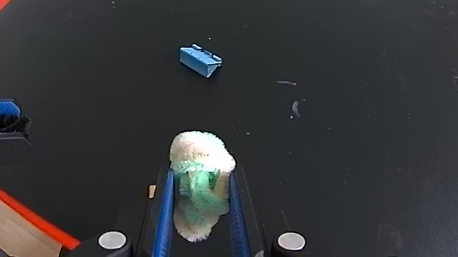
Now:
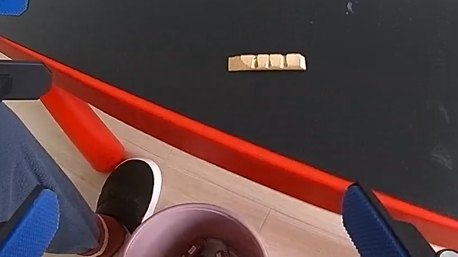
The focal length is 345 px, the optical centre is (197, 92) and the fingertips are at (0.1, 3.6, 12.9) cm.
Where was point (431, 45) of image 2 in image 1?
[391, 148]
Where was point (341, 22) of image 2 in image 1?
[284, 129]
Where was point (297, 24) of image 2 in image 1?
[232, 134]
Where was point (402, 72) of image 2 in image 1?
[352, 190]
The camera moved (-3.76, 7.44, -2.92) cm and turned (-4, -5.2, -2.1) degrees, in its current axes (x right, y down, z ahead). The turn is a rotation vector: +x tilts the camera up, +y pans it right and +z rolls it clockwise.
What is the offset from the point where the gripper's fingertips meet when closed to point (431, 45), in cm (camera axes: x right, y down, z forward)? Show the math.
In image 1: (391, 148)
Lens distortion: too large to triangulate
Depth by eye ≈ 24.8 cm
Right of the camera ≈ 20.4 cm
Down from the camera ≈ -4.1 cm
From the fingertips = (right, down, depth) − fingertips = (20.4, -4.1, 24.8) − (0.1, 3.6, 12.9) = (20.3, -7.7, 11.9) cm
Would the fingertips close on that exact spot? no
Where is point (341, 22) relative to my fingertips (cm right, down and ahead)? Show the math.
In image 1: (284, 129)
Lens distortion: too large to triangulate
Depth by eye ≈ 27.8 cm
Right of the camera ≈ 12.5 cm
Down from the camera ≈ -6.1 cm
From the fingertips = (right, down, depth) − fingertips = (12.5, -6.1, 27.8) − (0.1, 3.6, 12.9) = (12.4, -9.7, 14.9) cm
Would the fingertips close on that exact spot? no
